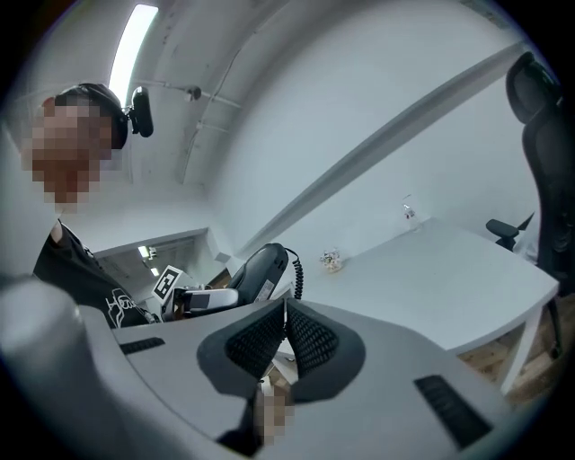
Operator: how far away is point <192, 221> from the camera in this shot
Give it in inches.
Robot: 75.1 in
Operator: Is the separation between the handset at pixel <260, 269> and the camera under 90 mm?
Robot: no
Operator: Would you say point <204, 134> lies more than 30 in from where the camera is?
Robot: yes
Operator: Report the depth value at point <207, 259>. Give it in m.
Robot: 2.963 m
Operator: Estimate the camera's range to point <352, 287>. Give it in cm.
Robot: 61.9 cm
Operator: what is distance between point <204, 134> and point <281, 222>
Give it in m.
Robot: 1.667 m
